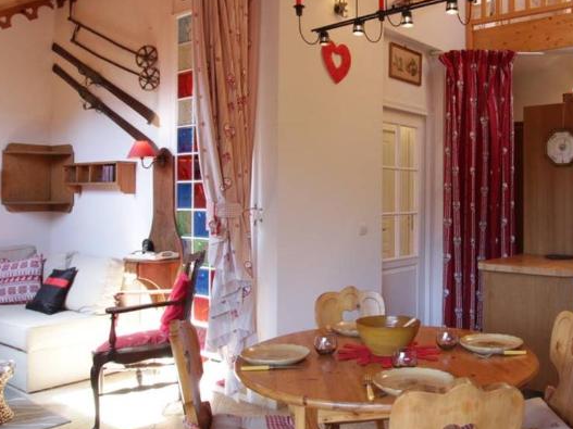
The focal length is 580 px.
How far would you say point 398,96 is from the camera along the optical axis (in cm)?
465

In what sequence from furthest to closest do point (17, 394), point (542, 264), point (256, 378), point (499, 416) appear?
point (17, 394) → point (542, 264) → point (256, 378) → point (499, 416)

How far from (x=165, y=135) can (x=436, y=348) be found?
3173mm

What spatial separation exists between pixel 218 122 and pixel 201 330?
156 centimetres

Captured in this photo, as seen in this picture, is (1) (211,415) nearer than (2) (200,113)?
Yes

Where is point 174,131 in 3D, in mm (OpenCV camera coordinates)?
(-845, -658, 4729)

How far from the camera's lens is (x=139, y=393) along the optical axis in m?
4.24

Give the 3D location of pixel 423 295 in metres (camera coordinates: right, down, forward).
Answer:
(1.24, 0.73, 5.08)

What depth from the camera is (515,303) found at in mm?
3550

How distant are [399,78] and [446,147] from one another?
27.5 inches

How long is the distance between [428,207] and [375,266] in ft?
3.42

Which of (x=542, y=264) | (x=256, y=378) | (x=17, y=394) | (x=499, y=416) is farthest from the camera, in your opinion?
(x=17, y=394)

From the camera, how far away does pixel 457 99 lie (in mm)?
4640

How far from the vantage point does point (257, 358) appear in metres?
2.21

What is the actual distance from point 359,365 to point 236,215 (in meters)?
1.77

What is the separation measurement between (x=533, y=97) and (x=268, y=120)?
3.35 meters

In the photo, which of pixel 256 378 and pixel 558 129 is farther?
pixel 558 129

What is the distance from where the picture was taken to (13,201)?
5.92 meters

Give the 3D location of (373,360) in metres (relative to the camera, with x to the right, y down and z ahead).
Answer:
(0.33, 0.54, 2.17)

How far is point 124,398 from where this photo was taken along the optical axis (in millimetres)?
4175

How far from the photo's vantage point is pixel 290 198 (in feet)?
12.2

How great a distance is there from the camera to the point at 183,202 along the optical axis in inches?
182

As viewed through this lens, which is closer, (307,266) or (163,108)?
(307,266)
